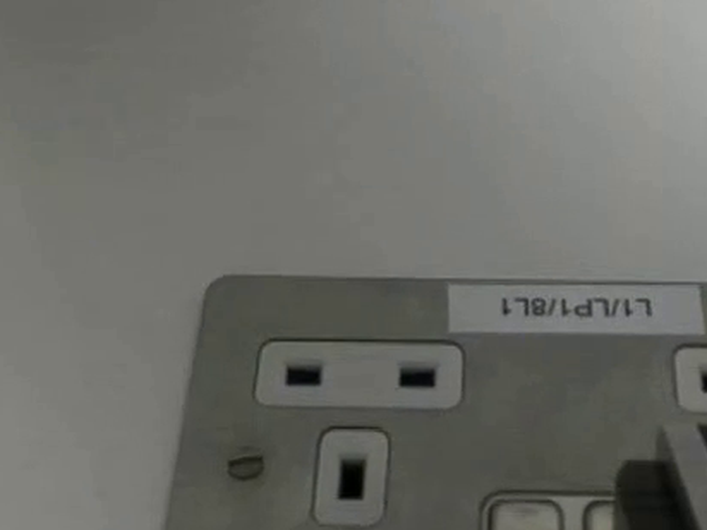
**How distant is point <28, 199> from point <695, 26>?
[A] 3.5 centimetres [B] 9.6 centimetres [C] 15.8 centimetres [D] 5.8 centimetres**
[C]

**How distant is point <60, 520> from point <115, 268>?
[A] 5.7 centimetres [B] 9.7 centimetres**
[A]

**How distant is point <16, 194> from point <501, 337>?
[A] 11.1 centimetres [B] 29.9 centimetres [C] 18.2 centimetres [D] 6.8 centimetres**
[A]

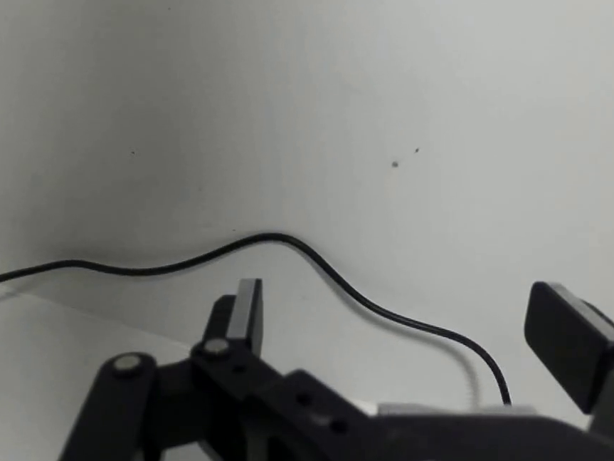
**How distant is point <30, 97> from point <404, 33>?
[A] 28.4 centimetres [B] 14.0 centimetres**
[A]

**How distant is point <565, 78> from point <551, 129>?
[A] 3.5 centimetres [B] 9.8 centimetres [C] 5.9 centimetres [D] 2.1 centimetres**
[A]

**How distant is point <23, 110> from point <550, 73>?
[A] 24.3 centimetres [B] 61.4 centimetres [C] 38.7 centimetres**
[C]

